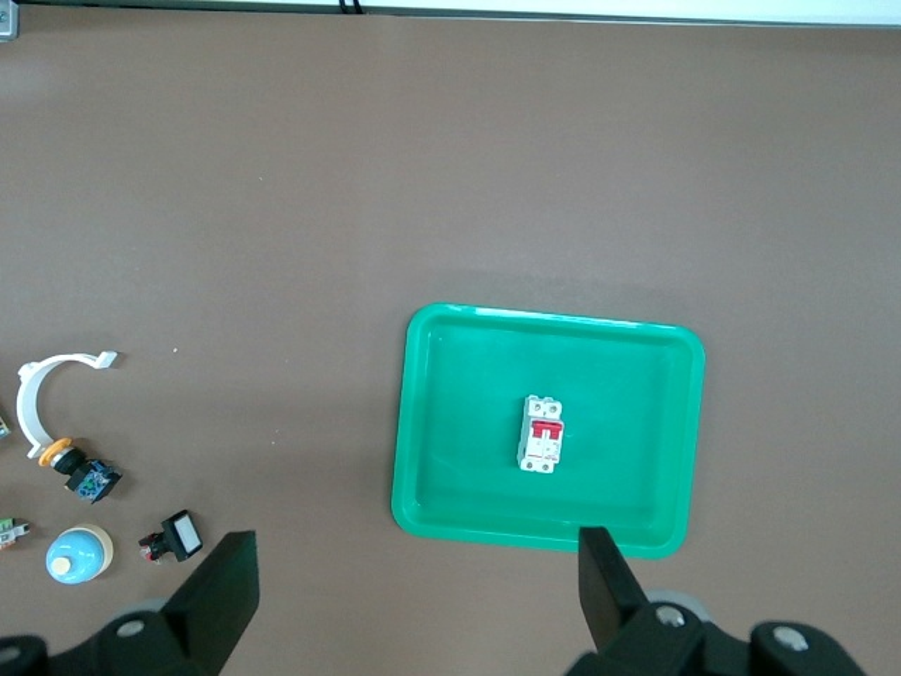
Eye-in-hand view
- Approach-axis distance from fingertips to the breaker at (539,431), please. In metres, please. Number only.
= 0.396
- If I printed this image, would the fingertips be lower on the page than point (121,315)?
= yes
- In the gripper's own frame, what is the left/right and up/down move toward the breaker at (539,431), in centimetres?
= 10.4 to the right; 8.2 down
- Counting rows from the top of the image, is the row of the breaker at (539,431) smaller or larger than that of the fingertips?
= smaller
